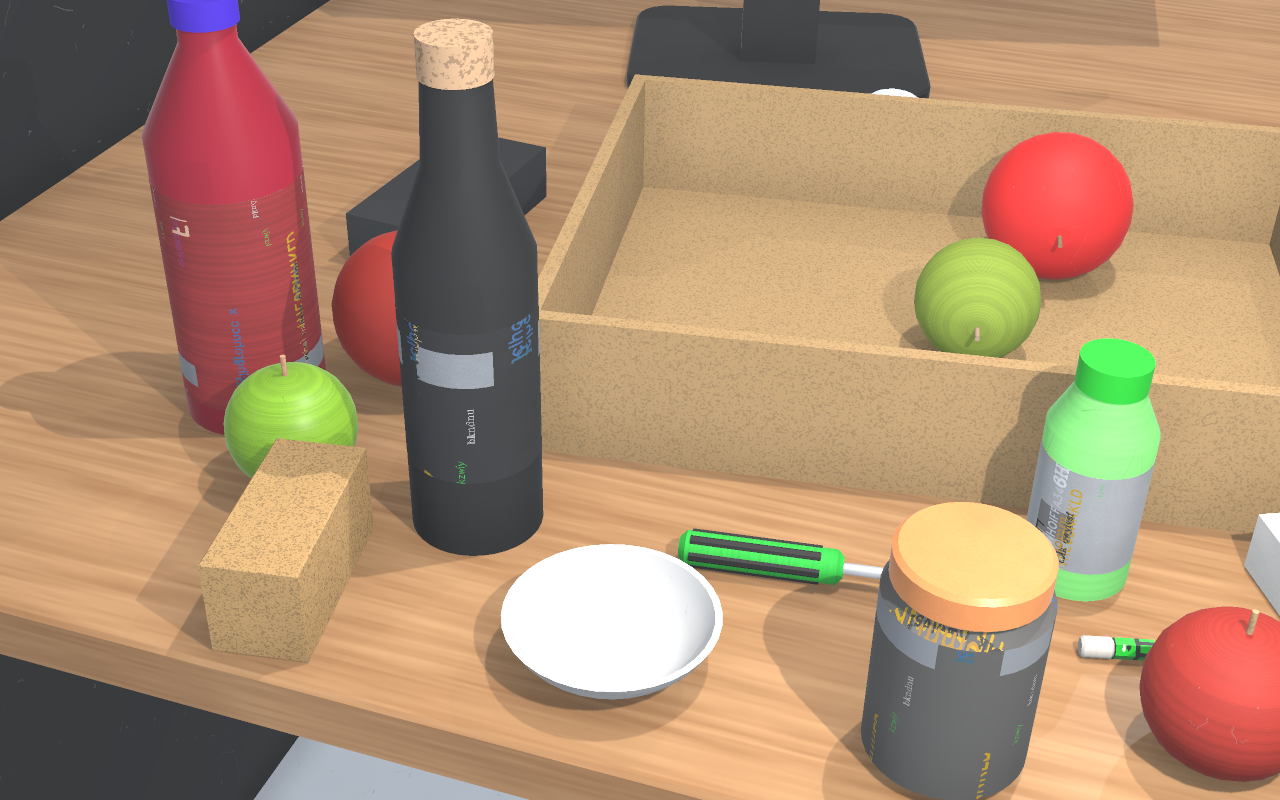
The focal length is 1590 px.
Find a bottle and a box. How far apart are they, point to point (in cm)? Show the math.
Bottle: pixel (1097, 468), depth: about 64.8 cm
Box: pixel (287, 550), depth: about 63.4 cm
Gap across the image: about 33.0 cm
Depth gap = 64.8 - 63.4 = 1.4 cm
Distance = sqrt(gap across the image^2 + depth gap^2) = sqrt(33.0^2 + 1.4^2) = 33.0 cm
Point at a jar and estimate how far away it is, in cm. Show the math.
Position in the image: (959, 650)
Edges: (872, 640), (1045, 662)
Size in pixels = sqrt((1045 - 872)^2 + (662 - 640)^2) = 174 px
Real size: about 6.1 cm
Distance from the camera = focal length * real size / size in pixels = 1590 * 6.1 / 174 = 55.7 cm
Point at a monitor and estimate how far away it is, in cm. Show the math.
Position in the image: (781, 47)
Edges: (633, 40), (921, 50)
Size in pixels = sqrt((921 - 633)^2 + (50 - 40)^2) = 288 px
Real size: about 21.8 cm
Distance from the camera = focal length * real size / size in pixels = 1590 * 21.8 / 288 = 120.4 cm
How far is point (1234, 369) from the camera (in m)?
0.840
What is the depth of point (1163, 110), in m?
1.135
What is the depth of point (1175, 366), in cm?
84.1
